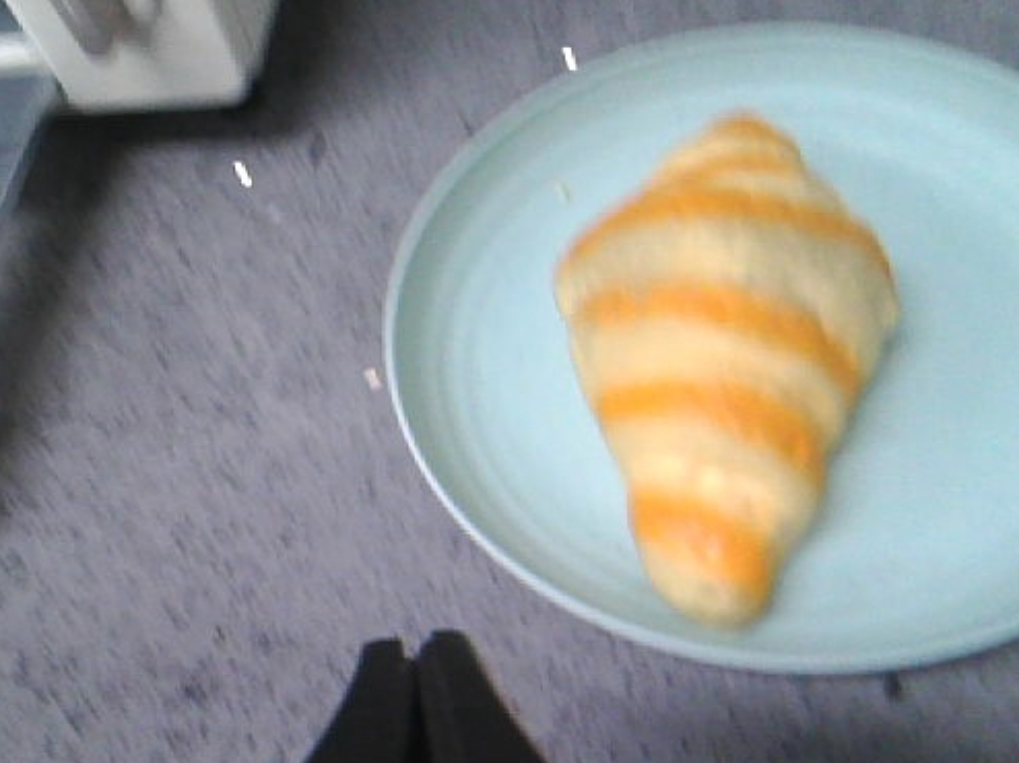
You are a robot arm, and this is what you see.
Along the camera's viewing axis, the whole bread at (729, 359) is 23.3 cm out.
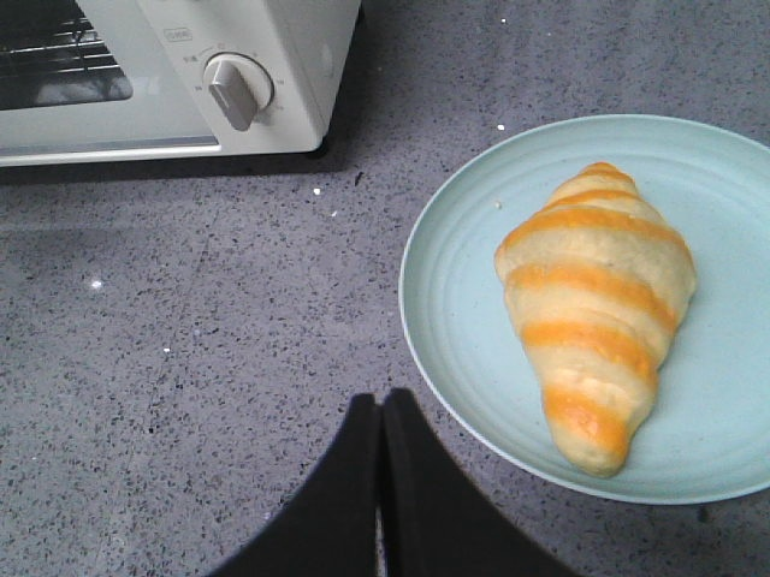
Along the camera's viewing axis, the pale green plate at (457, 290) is 30.1 cm out.
